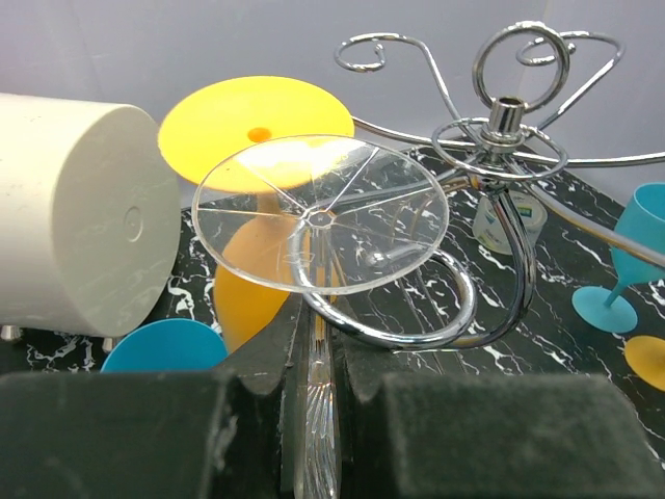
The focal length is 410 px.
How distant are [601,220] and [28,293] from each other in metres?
0.758

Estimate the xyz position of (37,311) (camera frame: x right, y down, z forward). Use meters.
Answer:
(-0.259, 0.053, 0.362)

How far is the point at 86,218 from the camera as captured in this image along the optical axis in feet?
1.157

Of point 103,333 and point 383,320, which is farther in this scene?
point 383,320

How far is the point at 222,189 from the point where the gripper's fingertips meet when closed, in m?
0.053

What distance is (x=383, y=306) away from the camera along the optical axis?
0.516 metres

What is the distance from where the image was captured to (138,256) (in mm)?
445

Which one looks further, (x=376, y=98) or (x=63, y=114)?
(x=376, y=98)

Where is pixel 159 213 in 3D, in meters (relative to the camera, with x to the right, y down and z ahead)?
(-0.196, -0.046, 0.481)

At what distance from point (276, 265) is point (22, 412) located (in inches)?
3.51

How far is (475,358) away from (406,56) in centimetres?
52.0

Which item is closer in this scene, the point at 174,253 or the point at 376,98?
the point at 174,253

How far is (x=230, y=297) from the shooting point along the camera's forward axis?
8.74 inches

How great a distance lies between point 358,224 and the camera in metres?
0.134

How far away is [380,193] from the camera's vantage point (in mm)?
140

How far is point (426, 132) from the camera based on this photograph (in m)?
0.831

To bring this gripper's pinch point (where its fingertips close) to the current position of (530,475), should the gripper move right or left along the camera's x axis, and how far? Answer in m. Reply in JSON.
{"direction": "right", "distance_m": 0.017}

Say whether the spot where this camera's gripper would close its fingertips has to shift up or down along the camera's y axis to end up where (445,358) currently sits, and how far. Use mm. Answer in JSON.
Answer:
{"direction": "down", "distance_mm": 101}

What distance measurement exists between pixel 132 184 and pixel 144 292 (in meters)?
0.127

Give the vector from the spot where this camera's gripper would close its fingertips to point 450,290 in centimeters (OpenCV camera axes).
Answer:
(16.6, 3.1, 38.5)

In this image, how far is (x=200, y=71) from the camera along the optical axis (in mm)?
574

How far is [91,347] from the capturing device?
1.533ft

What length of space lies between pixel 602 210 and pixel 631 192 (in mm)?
89

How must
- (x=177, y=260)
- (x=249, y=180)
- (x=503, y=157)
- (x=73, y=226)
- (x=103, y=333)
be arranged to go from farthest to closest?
(x=177, y=260) > (x=103, y=333) > (x=73, y=226) > (x=503, y=157) > (x=249, y=180)

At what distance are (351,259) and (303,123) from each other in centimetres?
6.8

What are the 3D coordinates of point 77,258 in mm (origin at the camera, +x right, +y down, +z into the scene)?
(-212, 5, 346)

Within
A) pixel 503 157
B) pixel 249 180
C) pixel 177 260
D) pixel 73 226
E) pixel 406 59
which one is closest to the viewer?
pixel 249 180
